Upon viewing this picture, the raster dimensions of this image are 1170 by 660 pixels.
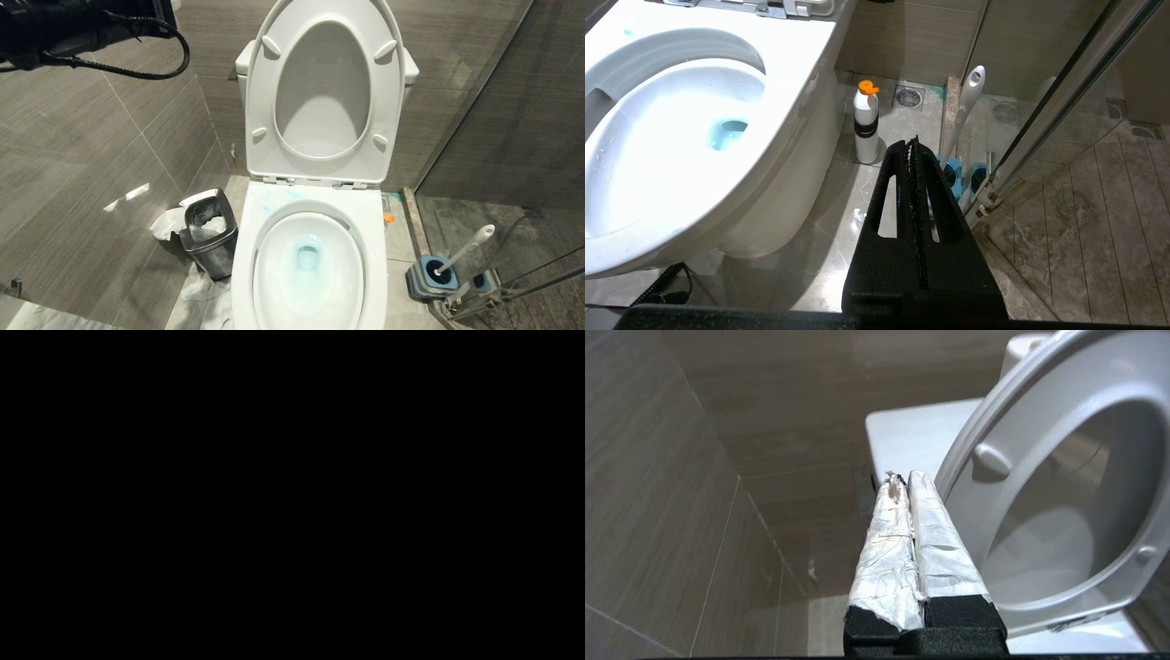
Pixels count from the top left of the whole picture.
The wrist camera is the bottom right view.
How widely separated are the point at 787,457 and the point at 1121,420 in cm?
53.0

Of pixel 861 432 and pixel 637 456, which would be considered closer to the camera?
pixel 637 456

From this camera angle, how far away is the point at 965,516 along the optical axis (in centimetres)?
30.5

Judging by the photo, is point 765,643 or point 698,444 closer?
point 698,444

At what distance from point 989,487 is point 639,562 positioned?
15.12 inches

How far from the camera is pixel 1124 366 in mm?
236

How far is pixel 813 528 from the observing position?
0.766 metres

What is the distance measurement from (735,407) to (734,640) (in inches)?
15.91

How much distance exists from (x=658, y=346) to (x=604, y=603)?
360 mm

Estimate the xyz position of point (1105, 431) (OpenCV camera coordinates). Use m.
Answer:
(0.228, -0.068, 0.295)

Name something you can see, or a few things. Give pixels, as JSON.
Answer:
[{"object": "raised seat", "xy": [1042, 468]}]

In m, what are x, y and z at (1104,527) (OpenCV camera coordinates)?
(0.301, 0.037, 0.393)

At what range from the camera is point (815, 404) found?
1.765ft

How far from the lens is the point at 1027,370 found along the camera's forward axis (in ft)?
0.754

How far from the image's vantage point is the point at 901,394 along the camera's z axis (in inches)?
21.99

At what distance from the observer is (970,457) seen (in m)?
0.268

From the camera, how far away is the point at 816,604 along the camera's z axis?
1014mm

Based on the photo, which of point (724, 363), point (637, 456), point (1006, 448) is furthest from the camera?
point (724, 363)
